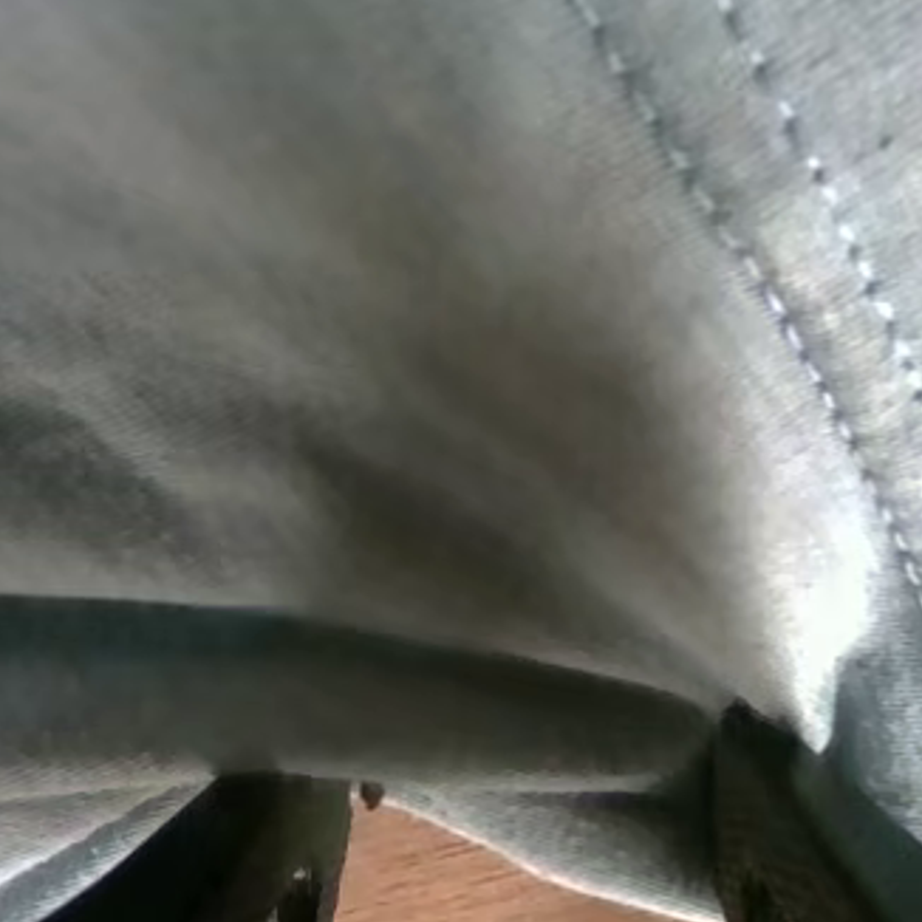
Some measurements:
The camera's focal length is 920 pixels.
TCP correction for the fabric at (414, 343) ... 0.8 cm left, then 4.8 cm up
